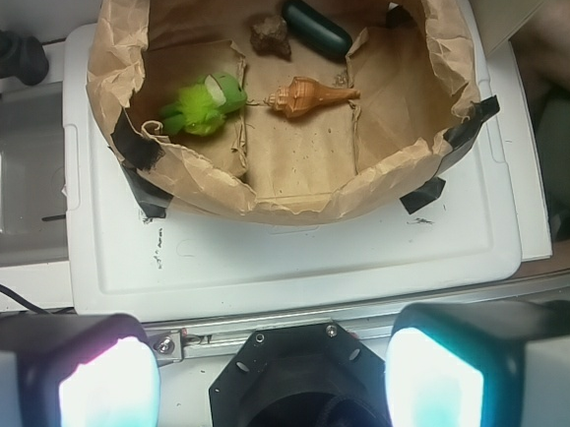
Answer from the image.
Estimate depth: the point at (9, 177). 11.8 in
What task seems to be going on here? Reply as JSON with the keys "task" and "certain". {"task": "picking objects out of an open paper bag or placing them in it", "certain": false}
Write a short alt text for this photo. A wrist camera looks down past two glowing gripper fingers at a brown paper bag holding a few small objects on a white plastic surface.
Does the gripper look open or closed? The gripper looks open, with its two fingers held wide apart.
